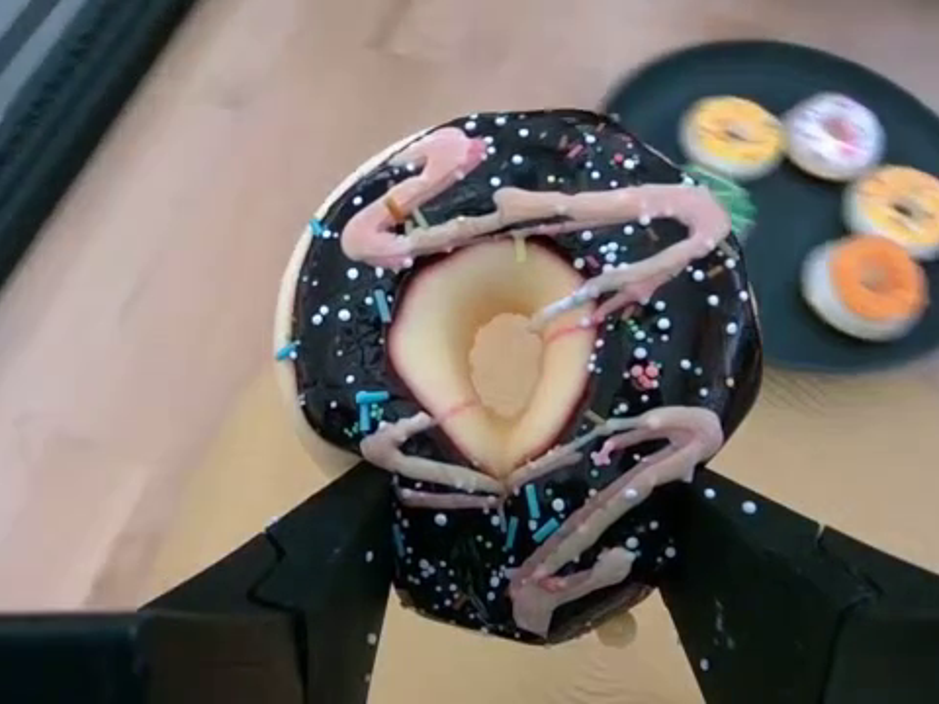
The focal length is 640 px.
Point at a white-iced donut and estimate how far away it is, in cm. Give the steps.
Position in the image: (834, 130)
Edge pixels: (787, 136), (883, 136)
Span in pixels = 883 - 787 = 96 px
Actual span: about 4.7 cm
Distance = focal length * actual span / span in pixels = 640 * 4.7 / 96 = 31.3 cm
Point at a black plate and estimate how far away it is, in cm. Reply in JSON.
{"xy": [769, 71], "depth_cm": 33.1}
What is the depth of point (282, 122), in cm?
34.2
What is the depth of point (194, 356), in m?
0.290
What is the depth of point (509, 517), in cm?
8.8
